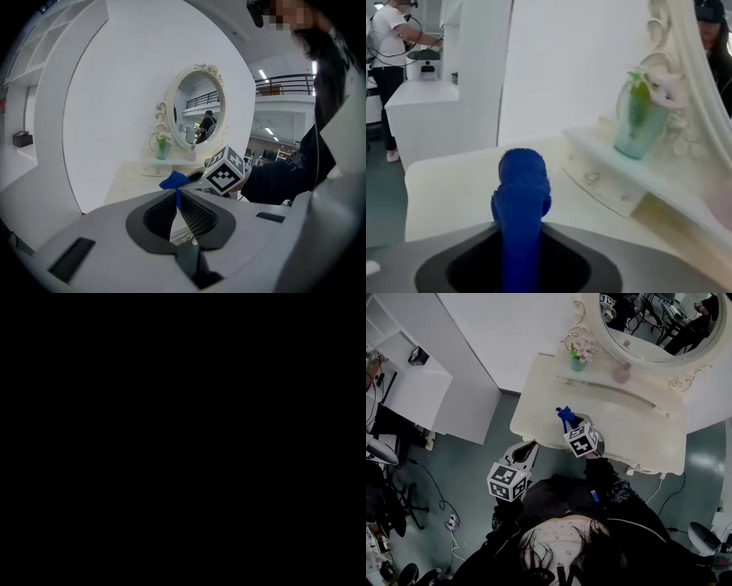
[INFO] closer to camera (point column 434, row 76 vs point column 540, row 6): Point column 540, row 6.
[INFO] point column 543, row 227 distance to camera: 0.089m.
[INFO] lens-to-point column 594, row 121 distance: 0.444m.
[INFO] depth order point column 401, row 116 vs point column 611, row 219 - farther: Point column 401, row 116.
